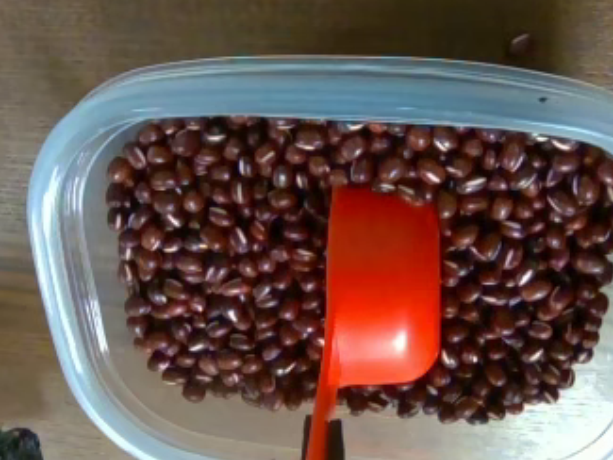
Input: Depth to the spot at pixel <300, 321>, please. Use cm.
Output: 17.5 cm
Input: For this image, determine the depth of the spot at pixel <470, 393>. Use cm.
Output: 17.5 cm
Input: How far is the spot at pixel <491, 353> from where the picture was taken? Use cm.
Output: 17.1 cm
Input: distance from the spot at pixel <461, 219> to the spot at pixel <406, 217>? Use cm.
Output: 1.5 cm
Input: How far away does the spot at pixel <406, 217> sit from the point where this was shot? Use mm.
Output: 156 mm
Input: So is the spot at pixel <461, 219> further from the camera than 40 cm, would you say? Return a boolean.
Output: false
